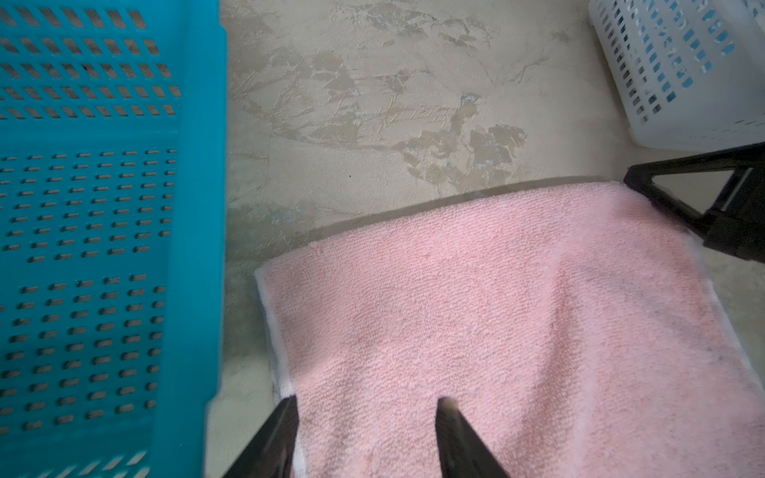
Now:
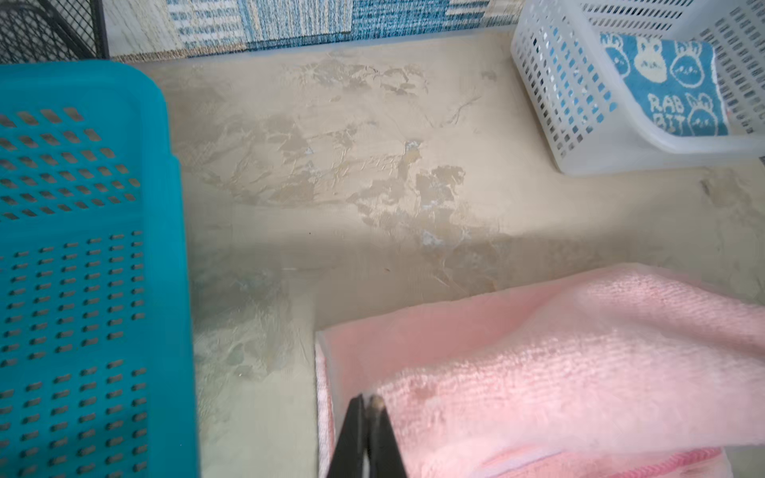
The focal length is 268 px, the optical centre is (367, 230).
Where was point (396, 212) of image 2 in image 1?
[445, 166]
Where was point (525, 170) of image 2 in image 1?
[596, 141]
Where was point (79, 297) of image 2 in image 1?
[110, 206]
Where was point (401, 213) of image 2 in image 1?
[451, 168]
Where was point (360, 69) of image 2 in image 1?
[418, 15]
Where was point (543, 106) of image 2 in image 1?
[624, 66]
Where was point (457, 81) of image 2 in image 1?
[523, 38]
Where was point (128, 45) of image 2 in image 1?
out of view
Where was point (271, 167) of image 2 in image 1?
[315, 104]
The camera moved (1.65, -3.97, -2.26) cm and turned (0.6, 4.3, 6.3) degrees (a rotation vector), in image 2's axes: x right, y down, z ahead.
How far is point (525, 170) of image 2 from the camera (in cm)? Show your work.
Same point in image 1: (596, 141)
Lens distortion: small
Corrected for the turn = (596, 141) rotated by (-0.6, -4.3, -6.3) degrees = (552, 127)
Shift in y = 127 - 170 = -43 px
Pixels from centre = 127 - 230 = -103 px
Depth = (focal length * move down - pixels from centre * move ahead) / shift = (268 * (-3.97) - (-103) * (-2.26)) / (-43) = (-1063.96 - 232.78) / (-43) = -1296.74 / (-43) = 30.2 cm
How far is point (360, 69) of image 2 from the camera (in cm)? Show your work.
Same point in image 1: (418, 15)
Lens distortion: small, but non-square pixels can throw off triangulation
Depth ≈ 32.0 cm
